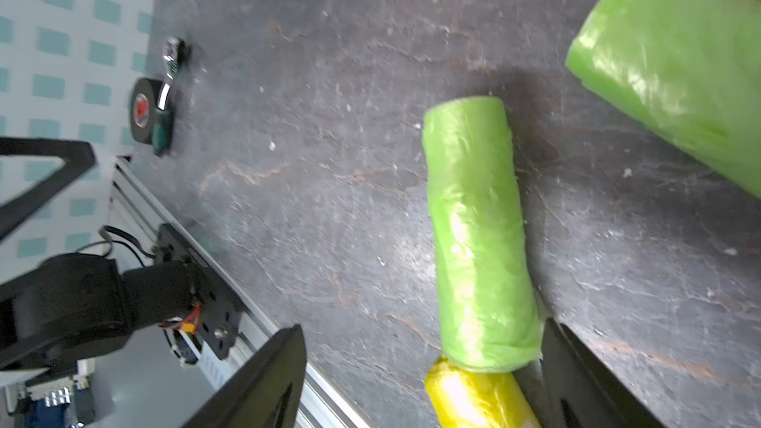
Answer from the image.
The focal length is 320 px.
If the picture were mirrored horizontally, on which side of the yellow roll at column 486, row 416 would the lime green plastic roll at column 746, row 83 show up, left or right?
left
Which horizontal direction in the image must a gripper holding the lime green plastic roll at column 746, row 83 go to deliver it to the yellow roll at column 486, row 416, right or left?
left
